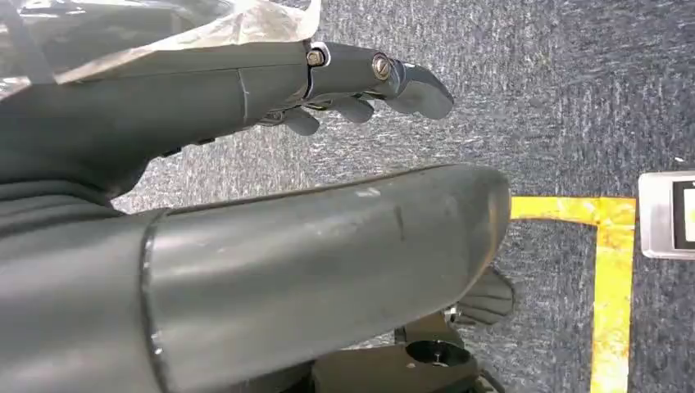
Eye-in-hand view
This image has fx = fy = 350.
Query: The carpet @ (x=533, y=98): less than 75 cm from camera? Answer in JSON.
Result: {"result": true}
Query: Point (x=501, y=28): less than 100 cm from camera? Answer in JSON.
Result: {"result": true}
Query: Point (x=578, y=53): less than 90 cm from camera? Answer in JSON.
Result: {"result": true}
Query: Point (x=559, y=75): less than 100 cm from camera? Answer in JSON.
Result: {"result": true}
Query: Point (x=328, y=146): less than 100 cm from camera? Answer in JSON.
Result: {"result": true}
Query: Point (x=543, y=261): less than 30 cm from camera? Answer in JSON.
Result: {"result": false}
